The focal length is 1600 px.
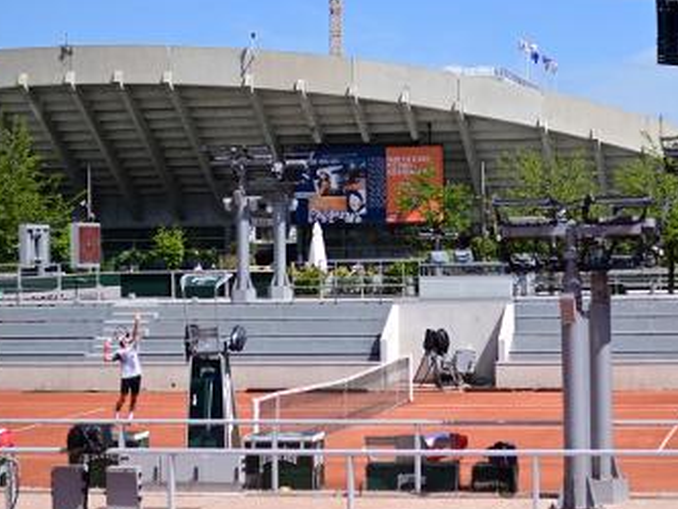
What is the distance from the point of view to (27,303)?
52.1 meters

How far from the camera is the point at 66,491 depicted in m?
22.3

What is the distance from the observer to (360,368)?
143ft

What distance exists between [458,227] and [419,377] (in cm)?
3130

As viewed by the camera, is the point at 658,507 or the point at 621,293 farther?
the point at 621,293

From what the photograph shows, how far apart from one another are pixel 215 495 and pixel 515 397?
54.9 feet

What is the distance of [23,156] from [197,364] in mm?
56970

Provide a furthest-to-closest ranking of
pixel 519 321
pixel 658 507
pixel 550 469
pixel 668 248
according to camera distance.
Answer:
1. pixel 668 248
2. pixel 519 321
3. pixel 550 469
4. pixel 658 507

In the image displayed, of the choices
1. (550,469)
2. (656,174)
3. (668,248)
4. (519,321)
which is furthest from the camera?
(656,174)

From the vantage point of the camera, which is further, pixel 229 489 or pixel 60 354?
pixel 60 354

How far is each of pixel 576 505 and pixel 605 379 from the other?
183 centimetres

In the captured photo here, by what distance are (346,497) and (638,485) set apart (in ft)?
17.5

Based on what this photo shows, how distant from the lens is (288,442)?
81.0 ft

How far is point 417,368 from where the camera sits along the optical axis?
144 feet

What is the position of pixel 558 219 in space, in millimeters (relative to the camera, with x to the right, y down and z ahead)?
(3038, -479, 21921)

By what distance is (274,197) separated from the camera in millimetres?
49982

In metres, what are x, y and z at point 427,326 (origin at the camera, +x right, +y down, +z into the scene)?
(2.57, 2.06, 45.84)

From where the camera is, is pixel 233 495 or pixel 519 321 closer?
pixel 233 495

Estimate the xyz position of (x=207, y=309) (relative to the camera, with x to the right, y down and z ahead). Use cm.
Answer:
(-401, 170, 4955)

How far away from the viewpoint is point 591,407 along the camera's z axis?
2169 cm

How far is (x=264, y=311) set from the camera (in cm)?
4840

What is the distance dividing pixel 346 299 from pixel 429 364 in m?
6.03

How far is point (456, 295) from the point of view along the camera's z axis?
46279mm
